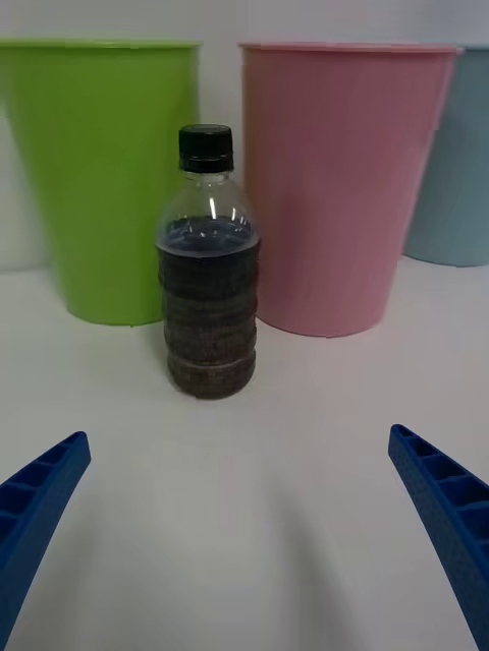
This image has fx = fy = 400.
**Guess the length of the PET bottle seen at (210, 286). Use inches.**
Around 7.3 in, longest side.

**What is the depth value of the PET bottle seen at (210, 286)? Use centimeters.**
Looks like 24.5 cm.

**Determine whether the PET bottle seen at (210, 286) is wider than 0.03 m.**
yes

